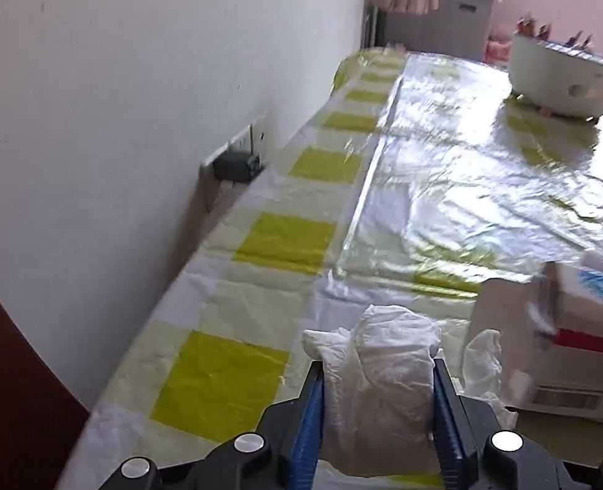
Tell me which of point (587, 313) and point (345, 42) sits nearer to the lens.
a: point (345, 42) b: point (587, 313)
b
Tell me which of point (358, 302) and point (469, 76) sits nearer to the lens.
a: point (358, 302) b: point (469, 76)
a
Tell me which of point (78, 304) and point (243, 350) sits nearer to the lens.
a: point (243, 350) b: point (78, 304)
a
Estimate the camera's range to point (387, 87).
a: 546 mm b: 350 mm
a
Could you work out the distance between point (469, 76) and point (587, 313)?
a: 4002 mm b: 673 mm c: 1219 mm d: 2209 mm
b
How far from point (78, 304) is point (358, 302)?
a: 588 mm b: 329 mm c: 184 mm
b
